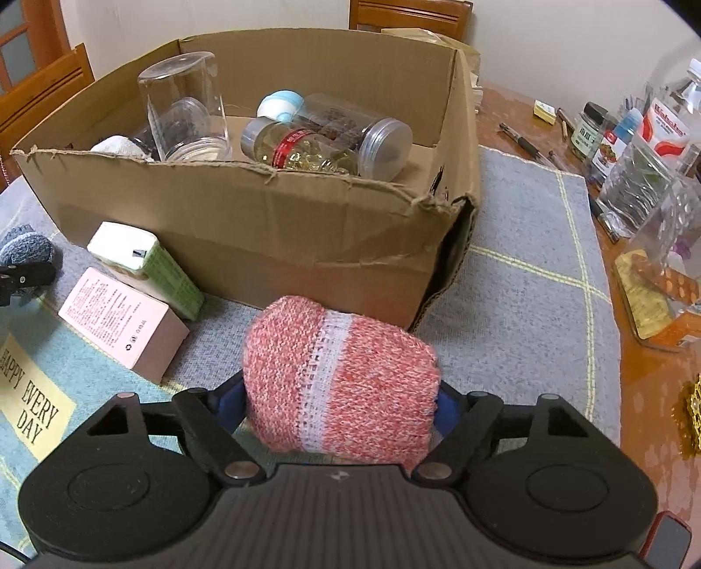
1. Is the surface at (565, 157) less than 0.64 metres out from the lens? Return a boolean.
true
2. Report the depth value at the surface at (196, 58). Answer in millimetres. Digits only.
142
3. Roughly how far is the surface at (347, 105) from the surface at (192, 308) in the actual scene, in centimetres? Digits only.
21.1
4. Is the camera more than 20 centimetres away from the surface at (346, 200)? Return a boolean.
false
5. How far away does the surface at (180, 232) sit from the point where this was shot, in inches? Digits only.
4.9
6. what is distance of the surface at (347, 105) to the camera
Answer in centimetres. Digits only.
24.8
